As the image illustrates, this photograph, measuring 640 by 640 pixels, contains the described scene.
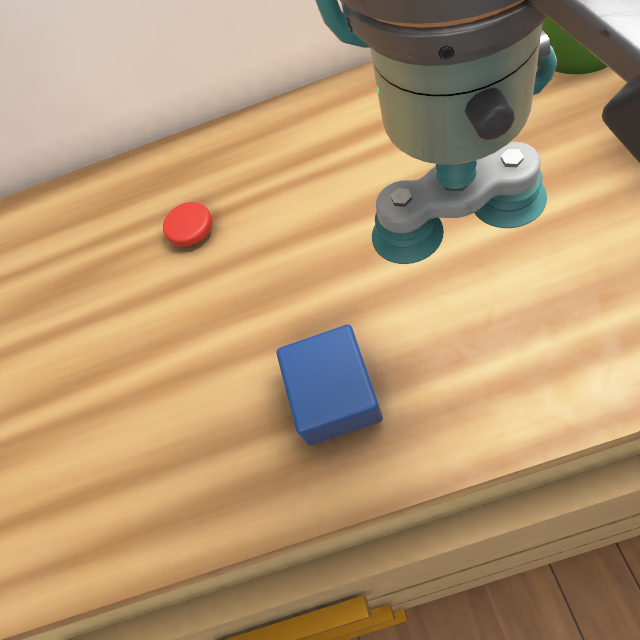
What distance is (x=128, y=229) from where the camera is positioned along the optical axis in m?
0.551

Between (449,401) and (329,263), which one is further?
(329,263)

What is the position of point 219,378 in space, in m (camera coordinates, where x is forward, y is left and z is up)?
(0.445, 0.082, -0.048)

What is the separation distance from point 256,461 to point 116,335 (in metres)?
0.184

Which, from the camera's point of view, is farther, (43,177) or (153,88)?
(43,177)

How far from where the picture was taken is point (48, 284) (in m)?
0.537

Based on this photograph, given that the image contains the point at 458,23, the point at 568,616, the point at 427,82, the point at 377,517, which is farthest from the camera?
the point at 568,616

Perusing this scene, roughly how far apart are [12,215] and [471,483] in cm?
54.7

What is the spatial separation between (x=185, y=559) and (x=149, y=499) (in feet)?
0.178

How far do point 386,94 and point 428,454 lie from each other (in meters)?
0.269

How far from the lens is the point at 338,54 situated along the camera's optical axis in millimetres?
581

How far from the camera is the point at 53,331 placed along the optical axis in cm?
50.7

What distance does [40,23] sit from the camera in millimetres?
482

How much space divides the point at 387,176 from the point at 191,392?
266 millimetres

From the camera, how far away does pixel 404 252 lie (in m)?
0.244

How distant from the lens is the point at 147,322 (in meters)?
0.488

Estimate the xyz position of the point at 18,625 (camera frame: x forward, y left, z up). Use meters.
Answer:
(0.383, 0.212, -0.215)

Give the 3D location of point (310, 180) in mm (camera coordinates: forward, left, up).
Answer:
(530, 9, 136)

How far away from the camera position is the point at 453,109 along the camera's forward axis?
0.164 meters

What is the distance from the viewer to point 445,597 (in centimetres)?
112.2

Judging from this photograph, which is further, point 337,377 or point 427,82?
point 337,377

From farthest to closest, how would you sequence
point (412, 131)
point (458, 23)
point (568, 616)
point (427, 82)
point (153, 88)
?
point (568, 616) > point (153, 88) > point (412, 131) > point (427, 82) > point (458, 23)

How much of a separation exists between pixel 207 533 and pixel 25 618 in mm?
141
